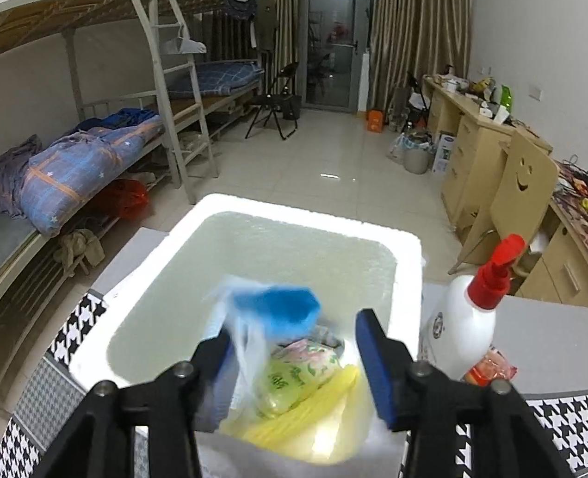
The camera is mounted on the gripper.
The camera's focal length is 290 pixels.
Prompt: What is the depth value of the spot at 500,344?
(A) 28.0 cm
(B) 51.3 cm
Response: A

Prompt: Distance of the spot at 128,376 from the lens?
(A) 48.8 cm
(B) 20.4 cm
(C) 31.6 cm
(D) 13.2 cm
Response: D

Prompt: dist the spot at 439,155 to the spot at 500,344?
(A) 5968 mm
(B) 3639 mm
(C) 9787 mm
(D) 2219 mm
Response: D

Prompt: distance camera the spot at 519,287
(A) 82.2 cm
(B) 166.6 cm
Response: A

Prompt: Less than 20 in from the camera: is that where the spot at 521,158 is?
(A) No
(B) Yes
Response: A

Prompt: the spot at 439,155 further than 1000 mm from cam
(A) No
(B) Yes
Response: B

